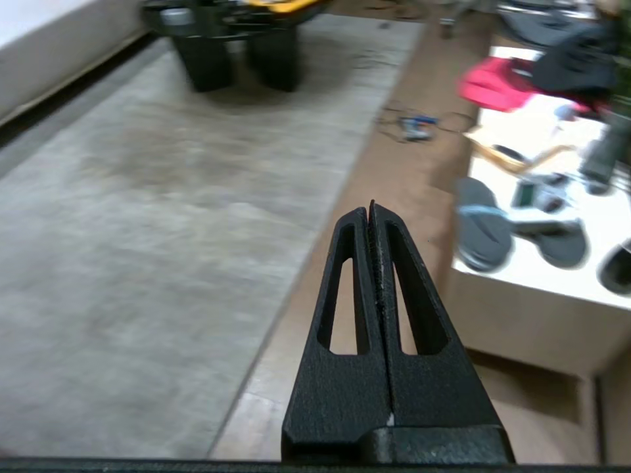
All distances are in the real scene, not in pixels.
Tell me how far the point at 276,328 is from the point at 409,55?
1.914 metres

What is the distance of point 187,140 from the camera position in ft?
6.493

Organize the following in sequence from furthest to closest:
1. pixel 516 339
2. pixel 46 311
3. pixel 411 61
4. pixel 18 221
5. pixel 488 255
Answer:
pixel 411 61
pixel 18 221
pixel 46 311
pixel 516 339
pixel 488 255

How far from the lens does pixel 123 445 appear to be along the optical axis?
1.083 m

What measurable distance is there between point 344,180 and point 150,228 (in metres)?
0.769

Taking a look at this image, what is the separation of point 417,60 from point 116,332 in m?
2.099

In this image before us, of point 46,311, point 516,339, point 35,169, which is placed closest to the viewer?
point 516,339

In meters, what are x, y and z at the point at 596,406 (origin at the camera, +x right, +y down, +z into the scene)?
(0.736, 0.446, 1.073)

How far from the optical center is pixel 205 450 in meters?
1.053

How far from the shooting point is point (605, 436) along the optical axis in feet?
3.272

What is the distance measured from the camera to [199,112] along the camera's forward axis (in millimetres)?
2146

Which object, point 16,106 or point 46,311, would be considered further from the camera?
point 16,106

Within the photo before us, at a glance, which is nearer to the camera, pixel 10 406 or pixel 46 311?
pixel 10 406

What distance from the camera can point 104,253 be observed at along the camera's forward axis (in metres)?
1.536

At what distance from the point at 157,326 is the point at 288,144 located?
99.1 cm

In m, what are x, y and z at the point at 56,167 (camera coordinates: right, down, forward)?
(-1.129, -0.300, 1.888)

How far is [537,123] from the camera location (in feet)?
3.720

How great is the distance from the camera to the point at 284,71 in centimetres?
216.6

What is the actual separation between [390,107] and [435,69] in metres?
0.487

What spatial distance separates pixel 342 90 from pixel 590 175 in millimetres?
1460

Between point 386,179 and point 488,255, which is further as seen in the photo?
point 386,179

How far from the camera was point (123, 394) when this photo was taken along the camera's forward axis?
1.177 metres

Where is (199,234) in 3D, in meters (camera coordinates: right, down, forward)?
(-0.426, -0.010, 1.573)
